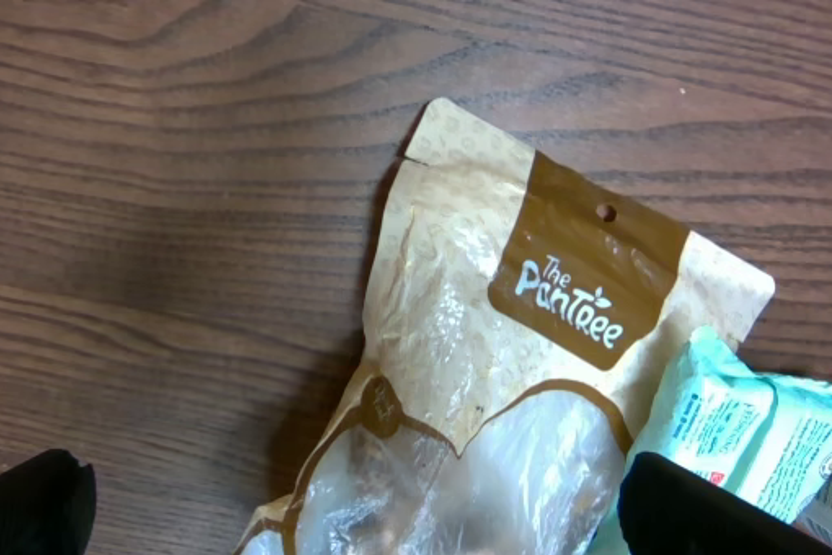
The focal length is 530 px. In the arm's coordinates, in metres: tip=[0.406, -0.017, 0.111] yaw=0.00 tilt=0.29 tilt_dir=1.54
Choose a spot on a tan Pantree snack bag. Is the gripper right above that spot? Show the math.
Tan Pantree snack bag: pixel (544, 288)
Spot straight below the gripper: (333, 331)
Error right in the picture ≈ 0.072 m
Error up in the picture ≈ 0.023 m
Picture right, in the arm's axes = (cos(yaw), sin(yaw)) = (cos(0.00), sin(0.00)) = (1.000, 0.000)
Picture up, in the arm's axes = (-sin(yaw), cos(yaw)) = (0.000, 1.000)
Move = error right × picture right + error up × picture up = 0.072 × (1.000, 0.000) + 0.023 × (0.000, 1.000) = (0.072, 0.023) m
New position = tip + move = (0.406, -0.017) + (0.072, 0.023) = (0.478, 0.006) m
Length of the move = √(0.072² + 0.023²) = 0.076 m
Lined up (within 0.02 m)? 0.076 ≥ 0.02, so no
